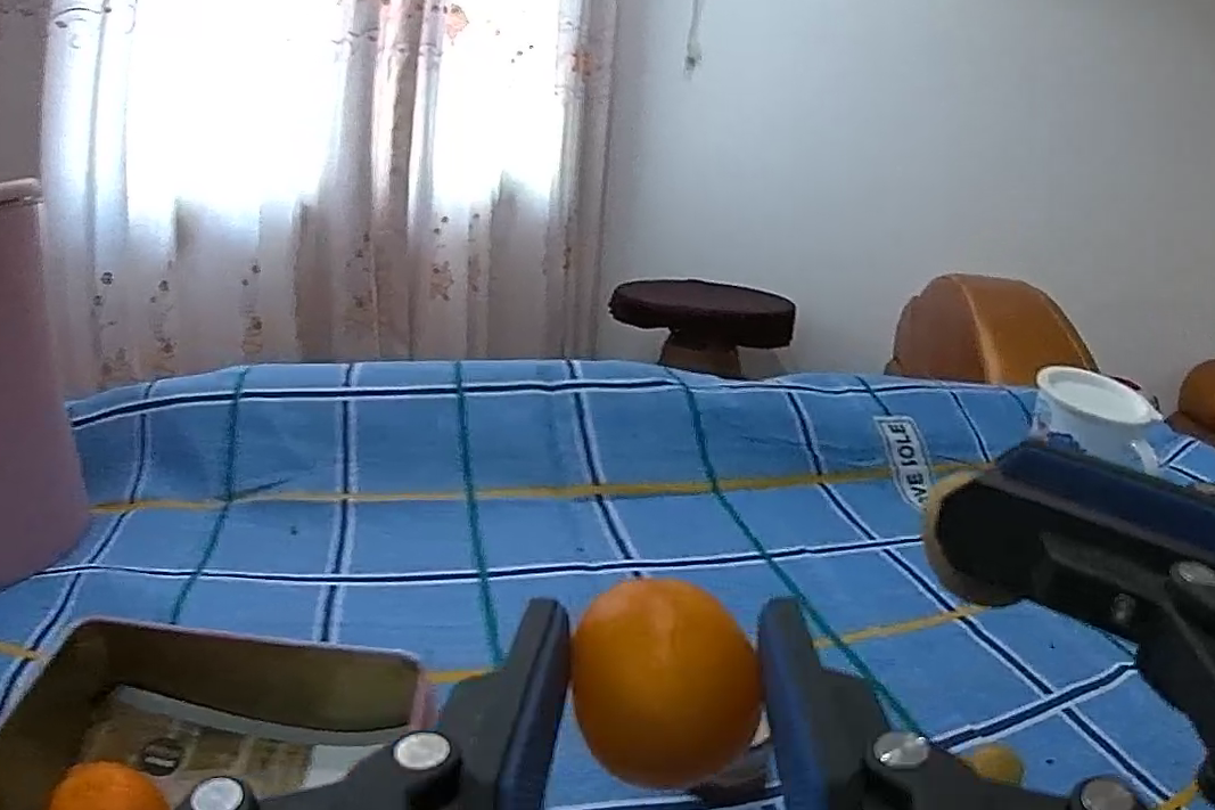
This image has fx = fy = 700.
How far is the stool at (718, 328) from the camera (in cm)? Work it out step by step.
Physical size: about 57.9 cm
Edges: (608, 307), (788, 342)
Apparent size = sqrt((788 - 608)^2 + (342 - 307)^2) = 183 px
Distance from the camera = focal length * physical size / apparent size = 700 * 57.9 / 183 = 221.5 cm
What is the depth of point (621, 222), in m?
2.62
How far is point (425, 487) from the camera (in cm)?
40.8
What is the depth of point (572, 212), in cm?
232.0
